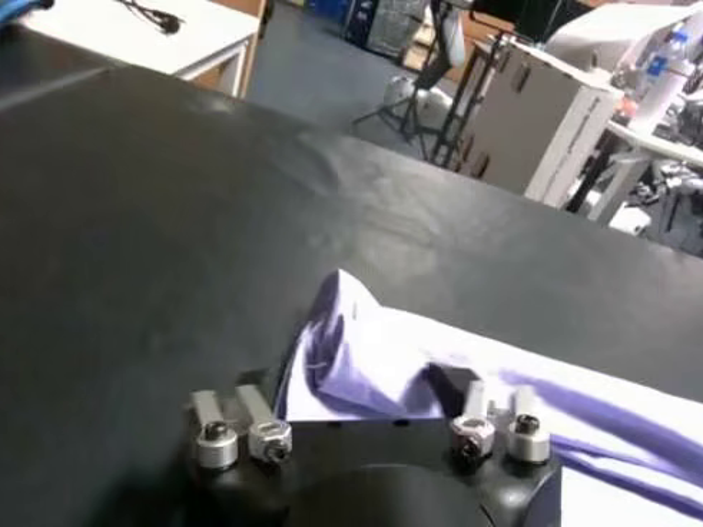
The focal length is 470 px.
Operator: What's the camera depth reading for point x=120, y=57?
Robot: 540 mm.
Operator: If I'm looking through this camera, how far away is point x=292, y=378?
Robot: 218 mm.
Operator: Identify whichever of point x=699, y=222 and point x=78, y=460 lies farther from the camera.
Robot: Point x=699, y=222.
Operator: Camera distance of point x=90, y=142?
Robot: 356 mm.
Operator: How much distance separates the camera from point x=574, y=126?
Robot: 1197 mm.
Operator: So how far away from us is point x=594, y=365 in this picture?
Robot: 330 mm.
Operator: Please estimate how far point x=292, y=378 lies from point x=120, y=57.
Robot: 499 mm.
